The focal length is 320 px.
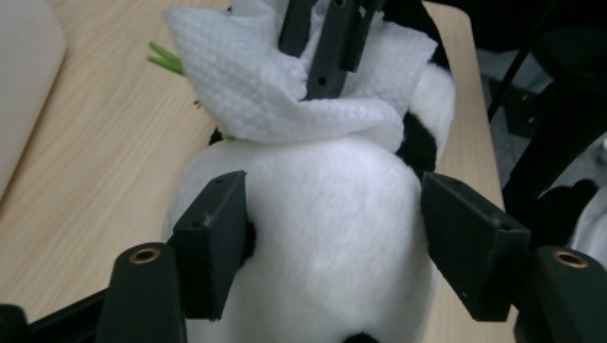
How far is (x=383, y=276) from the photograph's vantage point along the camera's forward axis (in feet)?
0.337

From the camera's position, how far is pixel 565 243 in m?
0.321

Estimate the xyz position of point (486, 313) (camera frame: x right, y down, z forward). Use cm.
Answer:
(4.2, 3.3, 7.1)

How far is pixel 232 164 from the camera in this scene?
11.6cm

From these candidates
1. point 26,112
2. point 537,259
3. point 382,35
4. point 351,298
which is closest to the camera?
point 537,259

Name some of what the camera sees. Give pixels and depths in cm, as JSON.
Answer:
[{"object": "wipe", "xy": [245, 79], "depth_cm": 10.1}]

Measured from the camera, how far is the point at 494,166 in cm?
28.0

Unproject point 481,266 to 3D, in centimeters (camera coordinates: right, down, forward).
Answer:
(4.0, 2.1, 7.0)

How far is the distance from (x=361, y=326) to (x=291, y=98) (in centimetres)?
7.7

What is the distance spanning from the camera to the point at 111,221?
0.715 feet

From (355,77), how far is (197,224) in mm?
85

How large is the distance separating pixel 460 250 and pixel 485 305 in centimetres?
1.3

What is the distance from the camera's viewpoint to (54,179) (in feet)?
0.763

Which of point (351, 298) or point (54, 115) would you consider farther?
point (54, 115)

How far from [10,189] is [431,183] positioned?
28.0cm

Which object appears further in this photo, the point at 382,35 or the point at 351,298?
the point at 382,35

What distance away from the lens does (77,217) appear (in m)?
0.218

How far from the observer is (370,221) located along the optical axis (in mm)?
103
